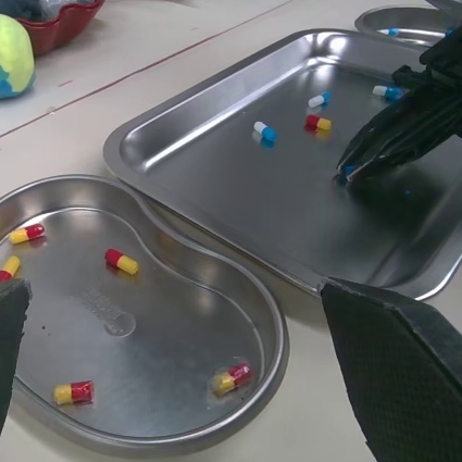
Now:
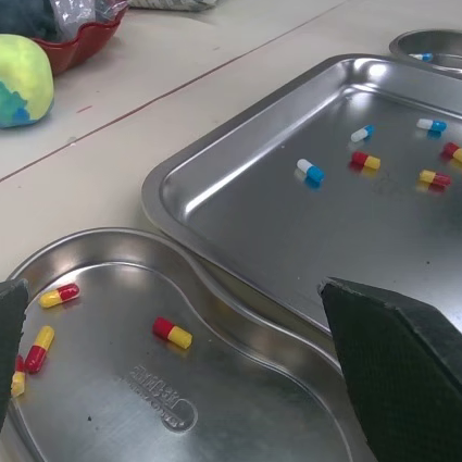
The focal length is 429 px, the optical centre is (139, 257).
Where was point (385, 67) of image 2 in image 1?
[345, 41]
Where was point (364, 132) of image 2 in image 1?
[321, 98]
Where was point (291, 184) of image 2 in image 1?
[248, 143]
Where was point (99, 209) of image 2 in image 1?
[69, 165]
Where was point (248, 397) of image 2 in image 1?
[181, 310]
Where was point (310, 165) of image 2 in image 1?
[264, 127]
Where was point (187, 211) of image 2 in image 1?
[147, 165]
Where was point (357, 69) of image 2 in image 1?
[319, 42]
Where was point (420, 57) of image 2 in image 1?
[386, 32]
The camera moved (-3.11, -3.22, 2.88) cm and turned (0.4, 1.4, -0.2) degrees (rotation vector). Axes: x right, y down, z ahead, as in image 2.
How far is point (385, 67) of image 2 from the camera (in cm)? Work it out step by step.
Same point in image 1: (345, 41)
Lens distortion: too large to triangulate
Estimated depth ≈ 37.1 cm
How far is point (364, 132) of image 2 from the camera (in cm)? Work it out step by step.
Same point in image 1: (321, 98)
Lens distortion: small
With the camera's turn undone = (321, 98) rotated by (-0.4, -1.4, 0.2) degrees = (309, 104)
Disparity in x = 309 − 364 = -55 px
Pixels from centre = 309 − 139 = 170 px
Depth = (focal length × move right − pixels from centre × move ahead) / disparity = (429 × (-3.11) − 170 × 2.88) / (-55) = (-1334.19 − 489.6) / (-55) = -1823.79 / (-55) = 33.2 cm
